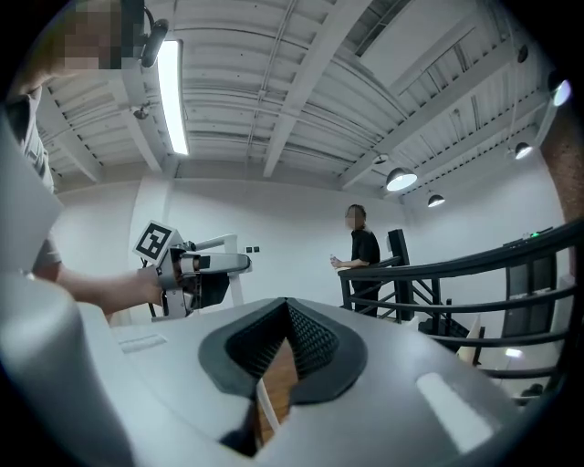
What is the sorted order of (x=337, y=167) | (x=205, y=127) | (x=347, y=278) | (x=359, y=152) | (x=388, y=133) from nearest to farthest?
(x=347, y=278), (x=205, y=127), (x=388, y=133), (x=359, y=152), (x=337, y=167)

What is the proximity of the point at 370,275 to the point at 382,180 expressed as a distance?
12.626ft

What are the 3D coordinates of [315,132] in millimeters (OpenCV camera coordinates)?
(426, -1576, 1944)

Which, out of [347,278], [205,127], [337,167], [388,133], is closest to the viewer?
[347,278]

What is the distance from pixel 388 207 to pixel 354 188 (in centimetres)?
157.9

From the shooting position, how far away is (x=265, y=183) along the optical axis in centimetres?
249.9

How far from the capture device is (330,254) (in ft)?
8.764

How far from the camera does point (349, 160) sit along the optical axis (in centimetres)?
267.7

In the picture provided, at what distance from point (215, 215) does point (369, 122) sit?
9.594ft

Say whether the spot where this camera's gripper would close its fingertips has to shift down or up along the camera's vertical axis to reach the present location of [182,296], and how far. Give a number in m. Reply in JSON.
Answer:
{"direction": "down", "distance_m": 0.046}

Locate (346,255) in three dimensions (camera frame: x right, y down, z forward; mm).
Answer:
(1230, 560, 2803)

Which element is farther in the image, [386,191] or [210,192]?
[386,191]

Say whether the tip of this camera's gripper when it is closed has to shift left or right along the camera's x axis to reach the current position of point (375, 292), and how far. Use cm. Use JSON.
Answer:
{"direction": "right", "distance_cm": 88.4}

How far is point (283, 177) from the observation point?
2.667 meters

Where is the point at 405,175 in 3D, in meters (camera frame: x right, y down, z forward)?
(1.659, -0.773, 1.540)

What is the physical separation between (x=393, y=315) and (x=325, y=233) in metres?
1.934

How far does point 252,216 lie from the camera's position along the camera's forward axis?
2.292m

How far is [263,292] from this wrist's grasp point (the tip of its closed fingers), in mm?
2218

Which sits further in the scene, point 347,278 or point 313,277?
point 313,277

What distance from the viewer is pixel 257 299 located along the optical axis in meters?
2.009

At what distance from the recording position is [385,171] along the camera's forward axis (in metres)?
3.012

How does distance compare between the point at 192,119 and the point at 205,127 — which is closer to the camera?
the point at 192,119

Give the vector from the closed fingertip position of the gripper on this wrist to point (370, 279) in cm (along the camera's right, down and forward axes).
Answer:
(55.4, 28.4, 71.6)

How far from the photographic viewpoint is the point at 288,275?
2.284 m

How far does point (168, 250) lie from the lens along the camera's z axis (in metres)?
0.162

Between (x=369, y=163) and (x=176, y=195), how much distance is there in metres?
3.588

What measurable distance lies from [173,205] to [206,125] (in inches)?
52.91
